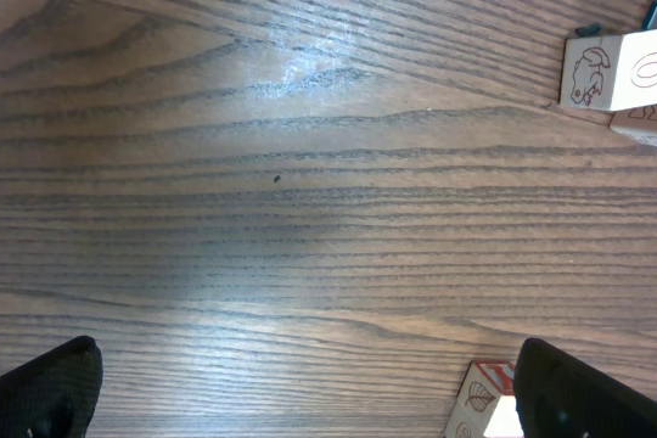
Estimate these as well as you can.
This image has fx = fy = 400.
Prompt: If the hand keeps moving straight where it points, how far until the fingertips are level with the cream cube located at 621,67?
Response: 10.1cm

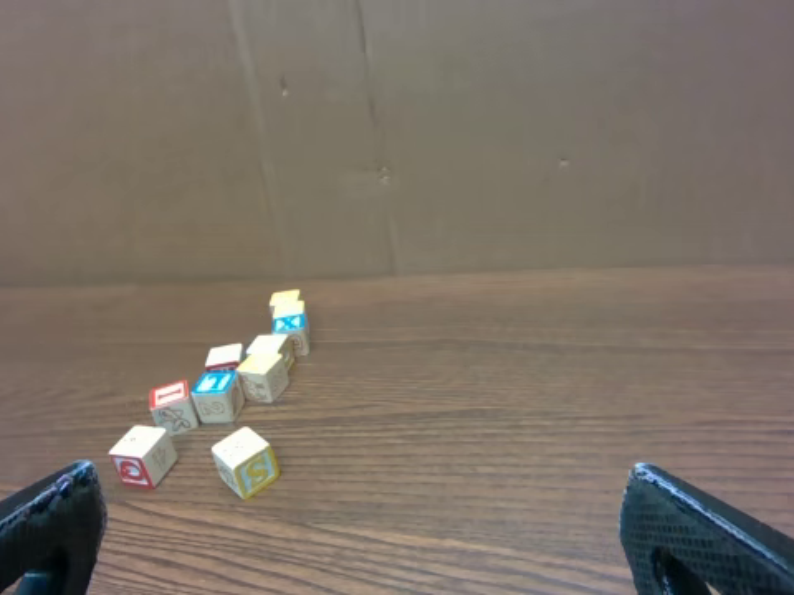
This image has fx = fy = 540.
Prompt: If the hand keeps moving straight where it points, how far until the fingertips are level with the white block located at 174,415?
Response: 27.2cm

